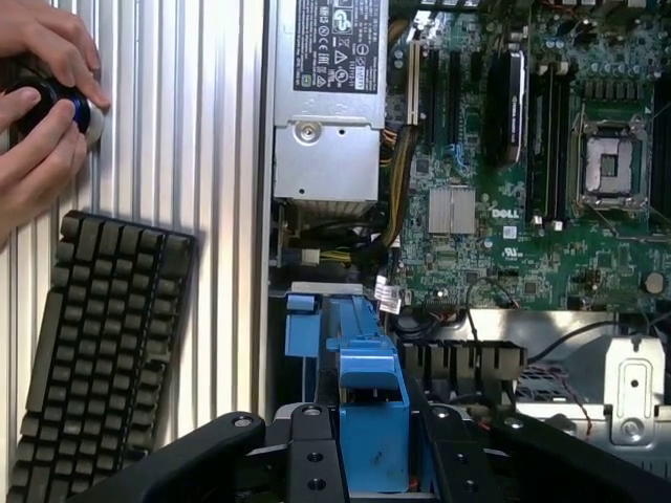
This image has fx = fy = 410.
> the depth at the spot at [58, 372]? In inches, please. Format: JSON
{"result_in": 15.0}
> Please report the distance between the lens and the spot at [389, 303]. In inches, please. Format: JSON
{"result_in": 13.4}
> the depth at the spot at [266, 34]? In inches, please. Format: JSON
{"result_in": 9.6}
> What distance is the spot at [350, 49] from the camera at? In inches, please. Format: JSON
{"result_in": 9.7}
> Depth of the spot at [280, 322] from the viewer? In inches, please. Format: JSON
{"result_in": 10.9}
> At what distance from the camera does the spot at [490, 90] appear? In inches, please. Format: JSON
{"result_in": 14.7}
